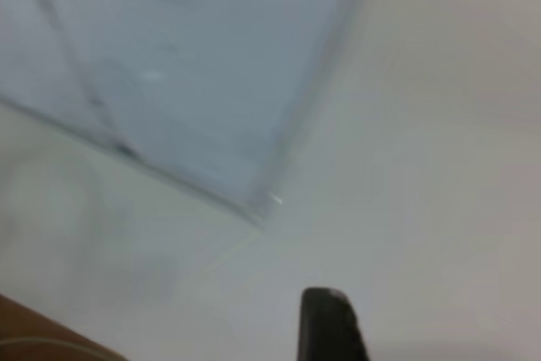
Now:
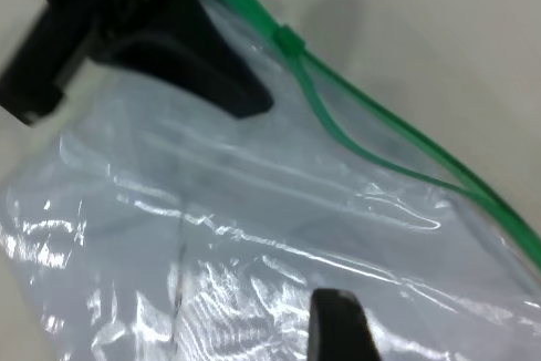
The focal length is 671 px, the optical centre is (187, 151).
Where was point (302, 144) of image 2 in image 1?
out of view
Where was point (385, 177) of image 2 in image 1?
out of view
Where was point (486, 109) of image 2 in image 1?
out of view
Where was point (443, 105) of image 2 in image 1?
out of view
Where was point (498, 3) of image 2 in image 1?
out of view
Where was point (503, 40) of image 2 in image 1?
out of view
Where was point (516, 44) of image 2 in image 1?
out of view
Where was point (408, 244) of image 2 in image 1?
out of view
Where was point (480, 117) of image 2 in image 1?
out of view
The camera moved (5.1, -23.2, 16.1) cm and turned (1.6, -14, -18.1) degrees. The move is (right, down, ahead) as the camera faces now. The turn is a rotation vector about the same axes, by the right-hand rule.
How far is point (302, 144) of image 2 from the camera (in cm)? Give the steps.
Match in image 1: out of view, so can't triangulate
Depth by eye ≈ 37.1 cm
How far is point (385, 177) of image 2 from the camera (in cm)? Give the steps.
Match in image 1: out of view, so can't triangulate
Depth by eye ≈ 35.2 cm
